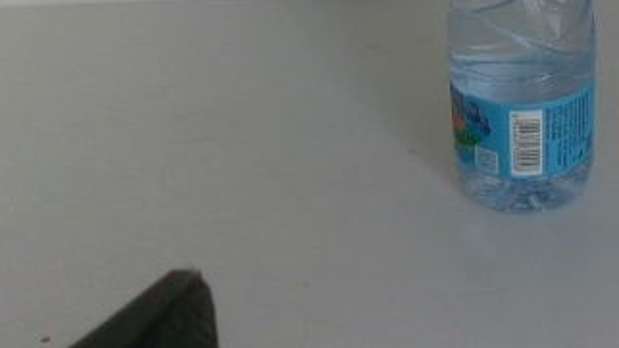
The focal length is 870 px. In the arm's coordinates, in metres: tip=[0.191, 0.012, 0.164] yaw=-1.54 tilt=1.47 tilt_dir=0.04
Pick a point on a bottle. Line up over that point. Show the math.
Bottle: pixel (521, 27)
Spot straight below the gripper: below the picture
Error right in the picture ≈ 0.026 m
Error up in the picture ≈ 0.238 m
Picture right, in the arm's axes = (cos(yaw), sin(yaw)) = (cos(-1.54), sin(-1.54)) = (0.031, -1.000)
Picture up, in the arm's axes = (-sin(yaw), cos(yaw)) = (1.000, 0.031)
Move = error right · picture right + error up · picture up = 0.026 · (0.031, -1.000) + 0.238 · (1.000, 0.031) = (0.239, -0.019) m
Goal = tip + move = (0.191, 0.012) + (0.239, -0.019) = (0.430, -0.007) m
Distance to move = √(0.239² + (-0.019)²) = 0.240 m
Lined up before moving (within 0.02 m)? 0.240 ≥ 0.02, so no
